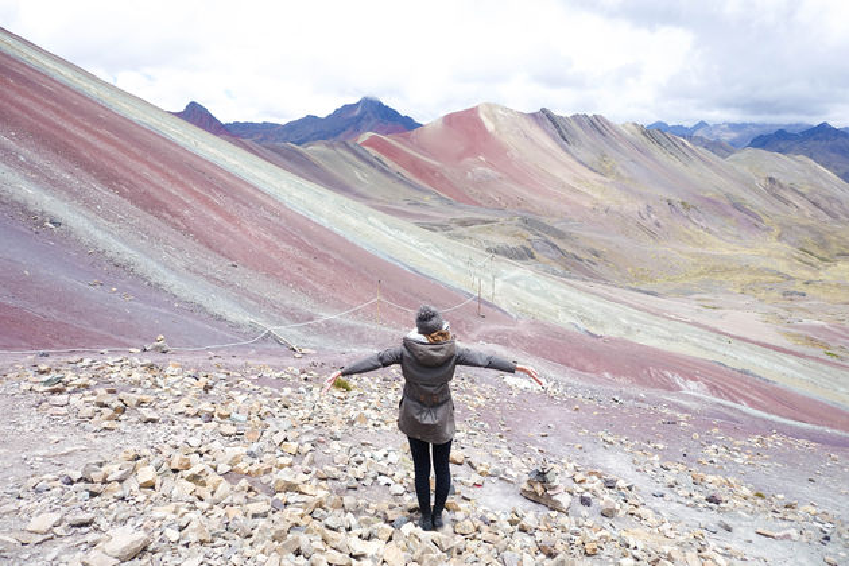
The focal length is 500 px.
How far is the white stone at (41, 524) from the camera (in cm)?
354.5
